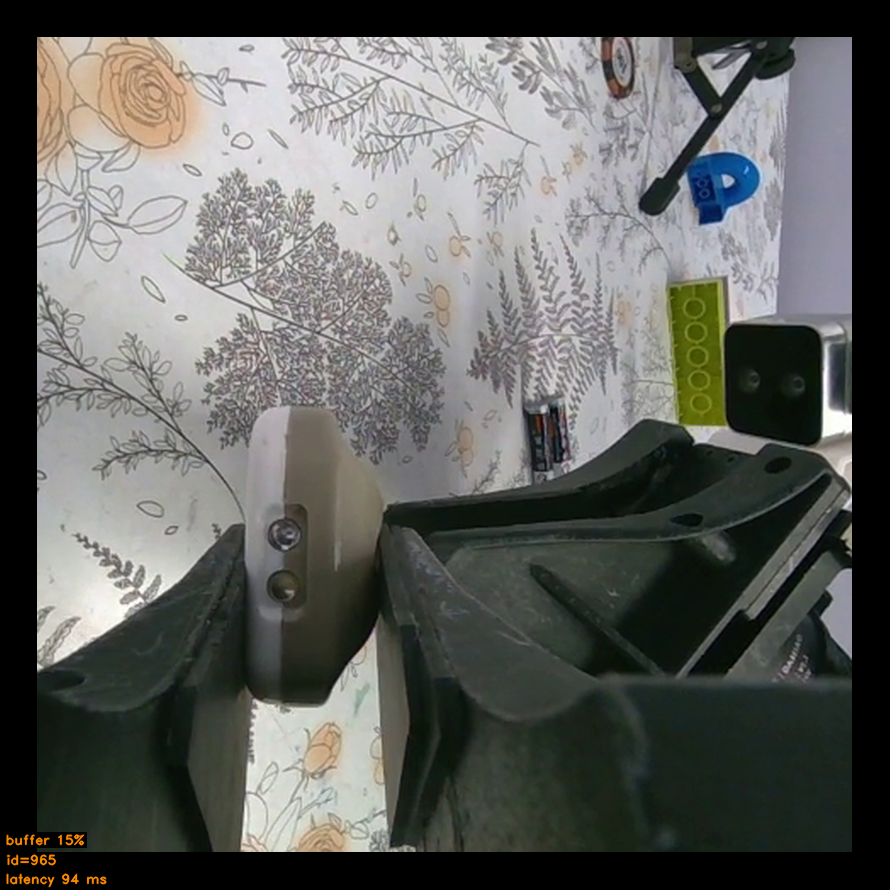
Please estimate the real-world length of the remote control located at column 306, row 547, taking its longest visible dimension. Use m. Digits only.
0.048

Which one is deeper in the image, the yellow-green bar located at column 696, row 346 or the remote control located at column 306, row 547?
yellow-green bar

